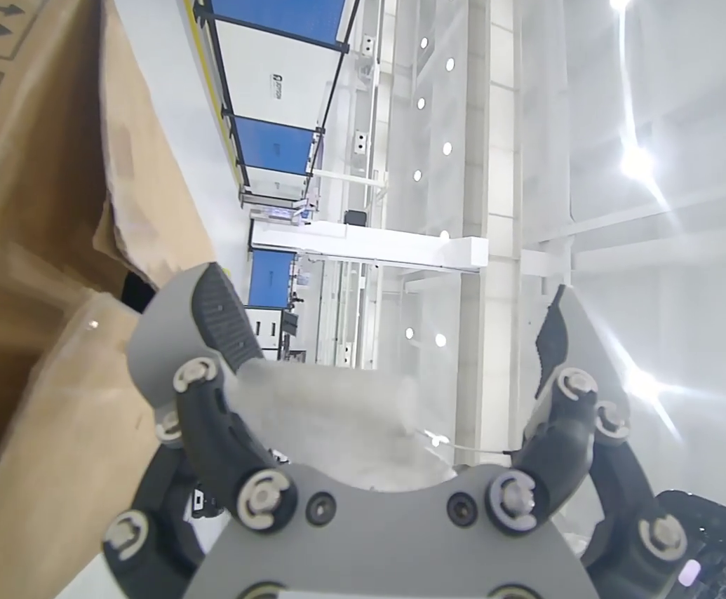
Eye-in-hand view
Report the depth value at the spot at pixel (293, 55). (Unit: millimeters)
2685
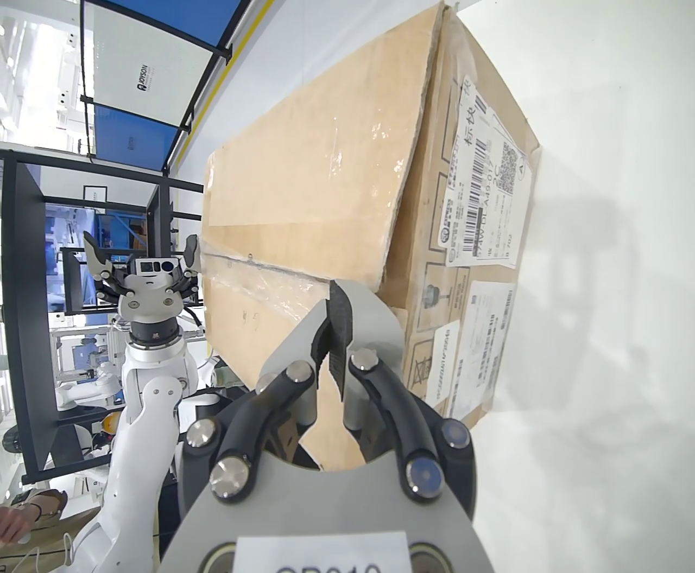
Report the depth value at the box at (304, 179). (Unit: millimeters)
183
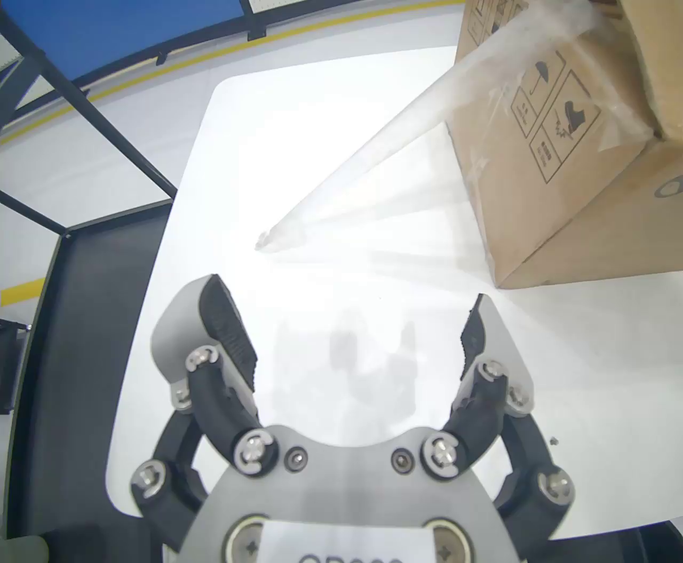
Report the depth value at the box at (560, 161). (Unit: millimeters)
134
